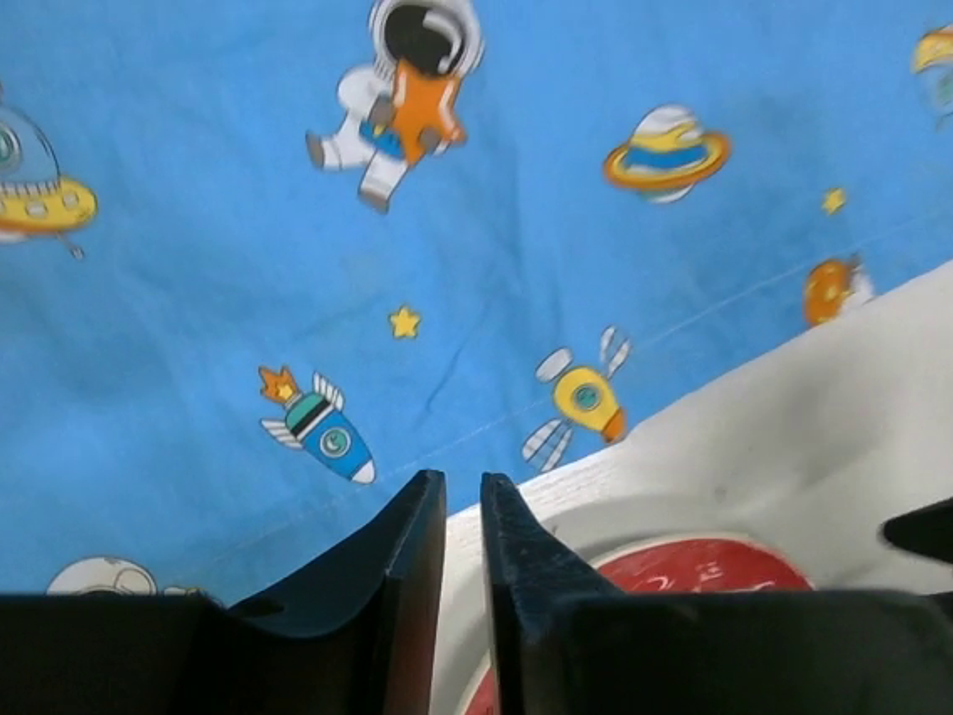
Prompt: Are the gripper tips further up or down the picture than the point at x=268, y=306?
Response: The gripper tips are further down in the picture.

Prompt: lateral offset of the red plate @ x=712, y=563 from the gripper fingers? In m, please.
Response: Just about 0.112 m to the right.

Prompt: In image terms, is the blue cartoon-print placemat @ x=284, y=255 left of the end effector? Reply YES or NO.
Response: YES

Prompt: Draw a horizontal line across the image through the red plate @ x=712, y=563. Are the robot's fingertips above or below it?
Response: In the image, the robot's fingertips are above the red plate @ x=712, y=563.

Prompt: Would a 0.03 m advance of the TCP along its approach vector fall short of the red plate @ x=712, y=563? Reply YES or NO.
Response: YES

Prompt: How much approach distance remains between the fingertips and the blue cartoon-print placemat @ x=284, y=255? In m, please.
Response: Estimated 0.107 m.

